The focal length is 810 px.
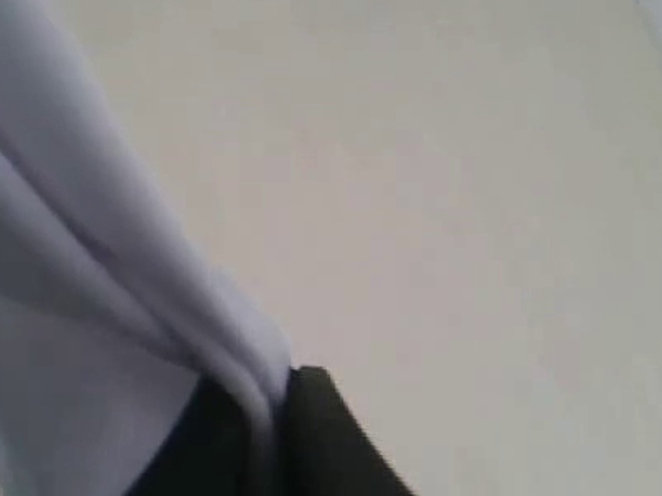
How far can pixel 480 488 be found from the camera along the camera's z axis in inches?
19.02

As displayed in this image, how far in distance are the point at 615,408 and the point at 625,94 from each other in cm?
22.1

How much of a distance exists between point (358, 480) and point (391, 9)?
0.456 m

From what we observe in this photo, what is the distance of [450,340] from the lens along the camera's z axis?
1.608 feet

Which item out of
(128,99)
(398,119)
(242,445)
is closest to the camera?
(242,445)

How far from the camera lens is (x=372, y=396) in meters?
0.458

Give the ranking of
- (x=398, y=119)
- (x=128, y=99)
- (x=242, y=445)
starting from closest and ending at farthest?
1. (x=242, y=445)
2. (x=128, y=99)
3. (x=398, y=119)

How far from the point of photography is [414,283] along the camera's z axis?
1.587 feet

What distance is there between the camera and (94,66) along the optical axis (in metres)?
0.402

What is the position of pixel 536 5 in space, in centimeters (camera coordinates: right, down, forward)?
(14.2, -16.8, 57.1)

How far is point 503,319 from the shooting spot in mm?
512

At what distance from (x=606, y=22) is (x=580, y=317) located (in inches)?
8.68

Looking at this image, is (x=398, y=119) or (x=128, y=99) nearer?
(x=128, y=99)

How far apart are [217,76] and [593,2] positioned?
0.309 meters

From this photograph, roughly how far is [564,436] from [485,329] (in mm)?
83

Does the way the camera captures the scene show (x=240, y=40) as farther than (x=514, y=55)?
No

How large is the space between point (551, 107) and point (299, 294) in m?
0.236

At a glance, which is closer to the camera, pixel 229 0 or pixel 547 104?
pixel 229 0

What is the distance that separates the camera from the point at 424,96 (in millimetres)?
510

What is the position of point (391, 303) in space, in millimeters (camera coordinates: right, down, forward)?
(35, 32, 474)

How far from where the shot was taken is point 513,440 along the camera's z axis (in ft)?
1.641

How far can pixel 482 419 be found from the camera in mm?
492

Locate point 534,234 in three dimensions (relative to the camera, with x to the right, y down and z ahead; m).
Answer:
(0.130, -0.009, 0.535)
